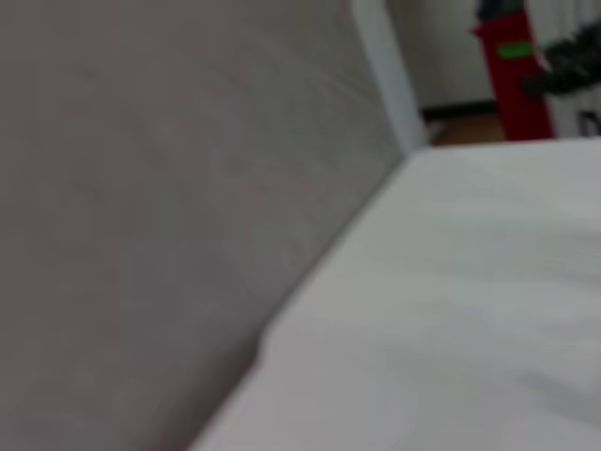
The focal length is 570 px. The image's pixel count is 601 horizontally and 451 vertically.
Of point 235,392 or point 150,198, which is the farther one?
point 235,392

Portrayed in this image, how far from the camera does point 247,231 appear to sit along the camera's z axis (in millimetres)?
631

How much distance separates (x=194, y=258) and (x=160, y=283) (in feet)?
0.151

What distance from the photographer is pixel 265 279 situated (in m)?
0.655

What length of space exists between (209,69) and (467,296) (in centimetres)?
34.6

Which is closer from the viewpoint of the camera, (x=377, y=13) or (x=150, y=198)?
(x=150, y=198)

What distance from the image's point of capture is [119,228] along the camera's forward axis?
0.517 metres

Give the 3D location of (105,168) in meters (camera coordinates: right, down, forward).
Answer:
(-0.165, -0.052, 0.504)

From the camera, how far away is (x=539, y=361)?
18.76 inches

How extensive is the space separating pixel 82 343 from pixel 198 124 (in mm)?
235

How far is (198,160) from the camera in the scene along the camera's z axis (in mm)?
577

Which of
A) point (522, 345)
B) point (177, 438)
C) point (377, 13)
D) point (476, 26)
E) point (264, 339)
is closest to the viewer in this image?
point (522, 345)

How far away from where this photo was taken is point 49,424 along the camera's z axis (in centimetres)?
47.7

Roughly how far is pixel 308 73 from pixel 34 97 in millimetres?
335

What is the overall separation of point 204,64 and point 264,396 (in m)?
0.339

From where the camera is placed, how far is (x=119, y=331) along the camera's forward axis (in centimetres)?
52.2

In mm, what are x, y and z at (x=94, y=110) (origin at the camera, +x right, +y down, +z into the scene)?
(-171, -101, 493)

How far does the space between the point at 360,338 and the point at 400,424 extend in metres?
0.120

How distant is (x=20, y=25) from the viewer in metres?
0.445

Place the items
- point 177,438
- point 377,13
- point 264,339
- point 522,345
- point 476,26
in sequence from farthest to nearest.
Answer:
point 476,26
point 377,13
point 264,339
point 177,438
point 522,345

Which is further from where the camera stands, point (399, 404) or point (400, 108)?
point (400, 108)

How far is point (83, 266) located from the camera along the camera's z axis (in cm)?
49.4

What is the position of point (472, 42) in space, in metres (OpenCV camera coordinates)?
(0.729, -0.759, 2.359)
